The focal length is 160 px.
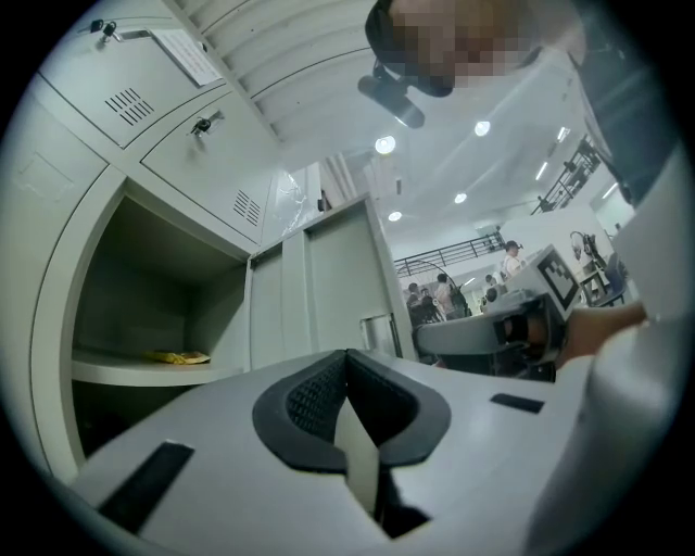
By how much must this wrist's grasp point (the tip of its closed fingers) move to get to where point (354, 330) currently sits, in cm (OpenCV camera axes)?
(0.3, 1.5, 7.7)

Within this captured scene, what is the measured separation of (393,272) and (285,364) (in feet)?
0.481

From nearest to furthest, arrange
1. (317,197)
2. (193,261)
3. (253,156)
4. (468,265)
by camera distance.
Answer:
(193,261) → (253,156) → (317,197) → (468,265)

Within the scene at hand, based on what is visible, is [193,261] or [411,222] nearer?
[193,261]

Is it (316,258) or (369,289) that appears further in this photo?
(316,258)

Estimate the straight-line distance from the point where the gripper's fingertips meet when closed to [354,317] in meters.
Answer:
0.082

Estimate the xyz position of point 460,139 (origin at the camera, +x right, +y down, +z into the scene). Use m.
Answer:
(2.654, -3.079, 2.667)

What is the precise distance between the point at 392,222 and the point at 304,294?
617.3cm

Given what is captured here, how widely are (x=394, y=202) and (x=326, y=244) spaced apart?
18.119 feet

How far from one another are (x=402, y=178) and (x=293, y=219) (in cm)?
450.3

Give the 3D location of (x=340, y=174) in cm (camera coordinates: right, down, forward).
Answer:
(-12.8, -252.8, 382.0)

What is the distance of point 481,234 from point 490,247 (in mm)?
584

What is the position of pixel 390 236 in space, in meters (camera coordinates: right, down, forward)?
(1.818, -1.502, 6.436)

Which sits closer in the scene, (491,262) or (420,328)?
(420,328)

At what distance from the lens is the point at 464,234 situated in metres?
5.346

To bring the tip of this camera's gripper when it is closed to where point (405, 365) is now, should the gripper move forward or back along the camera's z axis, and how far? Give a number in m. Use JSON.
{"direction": "back", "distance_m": 0.029}

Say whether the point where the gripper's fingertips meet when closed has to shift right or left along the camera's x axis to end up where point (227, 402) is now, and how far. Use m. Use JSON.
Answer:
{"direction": "left", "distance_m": 0.056}

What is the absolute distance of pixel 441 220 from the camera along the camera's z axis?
18.112ft

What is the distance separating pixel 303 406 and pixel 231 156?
0.443 m

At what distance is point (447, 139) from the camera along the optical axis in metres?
2.715

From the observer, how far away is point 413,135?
9.020 ft

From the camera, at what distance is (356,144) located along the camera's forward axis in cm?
118.3

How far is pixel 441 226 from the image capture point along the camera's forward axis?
5.674 metres

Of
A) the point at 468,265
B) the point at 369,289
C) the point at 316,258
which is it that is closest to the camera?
the point at 369,289

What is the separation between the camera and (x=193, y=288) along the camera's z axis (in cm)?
42.2

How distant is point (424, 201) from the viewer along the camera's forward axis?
184.55 inches

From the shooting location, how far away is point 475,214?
4.777 m
